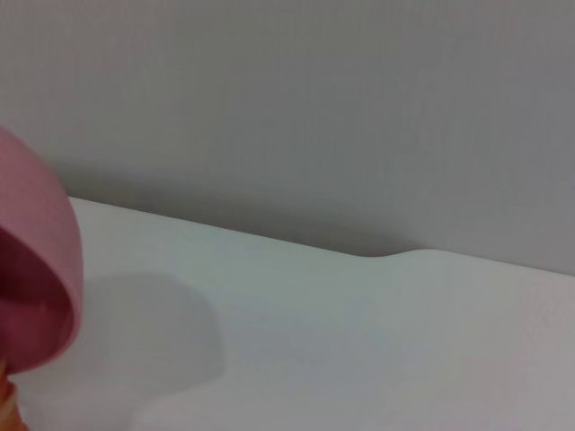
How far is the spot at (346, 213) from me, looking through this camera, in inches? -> Roughly 17 inches.
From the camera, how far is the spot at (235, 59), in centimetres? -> Roughly 37 centimetres.
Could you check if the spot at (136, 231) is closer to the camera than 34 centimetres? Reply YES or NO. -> NO.
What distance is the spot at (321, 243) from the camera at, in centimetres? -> Roughly 47 centimetres.
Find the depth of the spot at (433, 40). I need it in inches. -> Roughly 13 inches.
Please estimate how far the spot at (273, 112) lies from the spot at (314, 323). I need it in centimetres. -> Roughly 15 centimetres.
